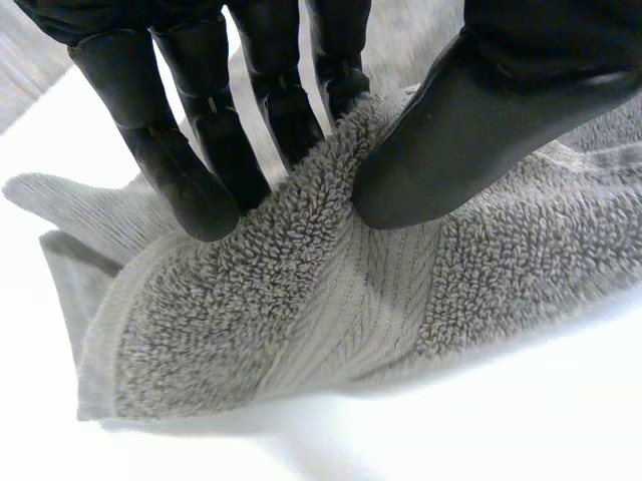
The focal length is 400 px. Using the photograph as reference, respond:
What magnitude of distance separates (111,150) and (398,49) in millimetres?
304

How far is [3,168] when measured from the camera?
1.510ft

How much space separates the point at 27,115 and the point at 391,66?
0.511 meters

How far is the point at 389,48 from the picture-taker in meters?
0.281

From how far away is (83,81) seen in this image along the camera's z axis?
52.7 cm

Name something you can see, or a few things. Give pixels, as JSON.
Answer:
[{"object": "towel", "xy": [301, 311]}]

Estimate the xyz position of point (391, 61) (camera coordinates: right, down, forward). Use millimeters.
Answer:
(49, -128, 274)

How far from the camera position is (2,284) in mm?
344

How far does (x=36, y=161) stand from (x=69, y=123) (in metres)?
0.061

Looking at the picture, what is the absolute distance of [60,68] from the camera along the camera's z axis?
1.838 ft

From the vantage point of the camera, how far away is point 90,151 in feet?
1.374

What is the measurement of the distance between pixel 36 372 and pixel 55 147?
28.2 cm

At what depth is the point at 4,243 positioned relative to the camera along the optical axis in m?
0.376

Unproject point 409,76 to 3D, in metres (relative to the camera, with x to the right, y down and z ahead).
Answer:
(0.059, -0.112, 0.262)

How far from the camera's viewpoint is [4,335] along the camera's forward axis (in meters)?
0.310
